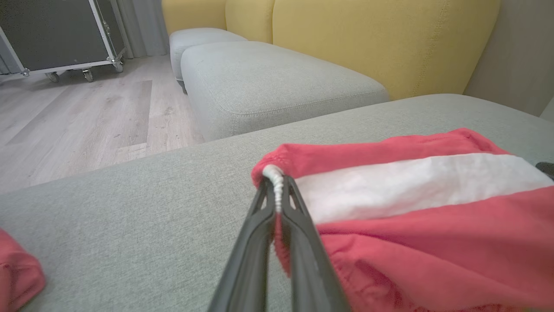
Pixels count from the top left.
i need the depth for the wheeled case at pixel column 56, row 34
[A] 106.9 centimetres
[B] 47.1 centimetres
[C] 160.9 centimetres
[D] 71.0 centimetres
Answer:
C
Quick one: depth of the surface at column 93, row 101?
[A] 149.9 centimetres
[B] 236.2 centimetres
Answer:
A
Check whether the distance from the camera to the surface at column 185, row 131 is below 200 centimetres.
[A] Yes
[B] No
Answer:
A
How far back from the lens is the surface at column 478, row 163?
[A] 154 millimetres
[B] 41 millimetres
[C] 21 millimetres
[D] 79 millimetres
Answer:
A
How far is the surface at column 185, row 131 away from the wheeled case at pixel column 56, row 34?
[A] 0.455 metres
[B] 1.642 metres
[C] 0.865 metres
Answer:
B
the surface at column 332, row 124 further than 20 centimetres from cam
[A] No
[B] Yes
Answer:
B
